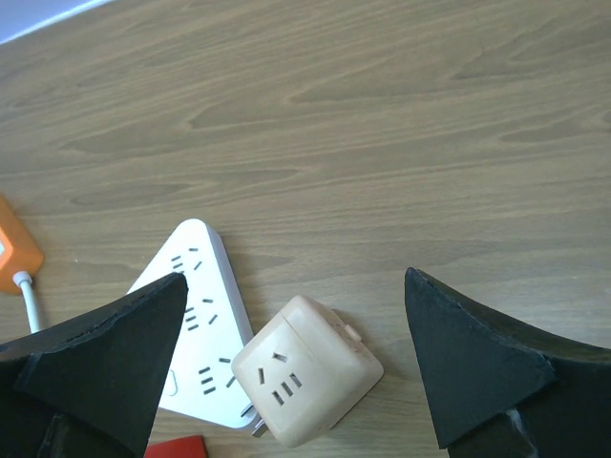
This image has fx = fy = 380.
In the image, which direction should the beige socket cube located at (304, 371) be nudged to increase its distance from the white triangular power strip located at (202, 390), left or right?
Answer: right
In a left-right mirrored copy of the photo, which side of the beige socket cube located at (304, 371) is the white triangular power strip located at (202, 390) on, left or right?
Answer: right
